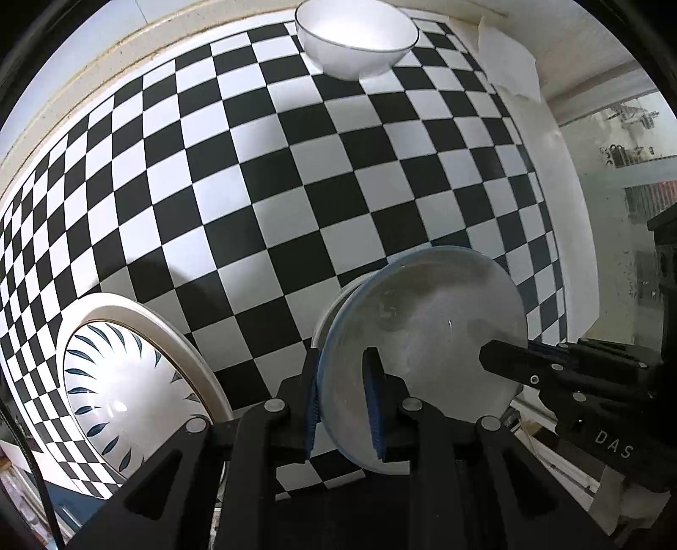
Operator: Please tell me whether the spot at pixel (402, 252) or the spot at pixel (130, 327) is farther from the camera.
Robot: spot at pixel (402, 252)
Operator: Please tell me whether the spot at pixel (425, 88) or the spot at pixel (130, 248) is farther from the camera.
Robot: spot at pixel (425, 88)
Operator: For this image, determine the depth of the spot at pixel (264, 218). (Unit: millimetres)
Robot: 191
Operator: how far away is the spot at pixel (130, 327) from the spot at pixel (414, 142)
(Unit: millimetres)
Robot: 277
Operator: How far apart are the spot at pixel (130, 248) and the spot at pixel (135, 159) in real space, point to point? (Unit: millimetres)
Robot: 87
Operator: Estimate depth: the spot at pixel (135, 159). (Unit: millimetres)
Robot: 165
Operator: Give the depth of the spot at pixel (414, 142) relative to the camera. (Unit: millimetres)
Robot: 206
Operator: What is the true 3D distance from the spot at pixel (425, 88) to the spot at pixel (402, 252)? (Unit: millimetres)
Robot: 186
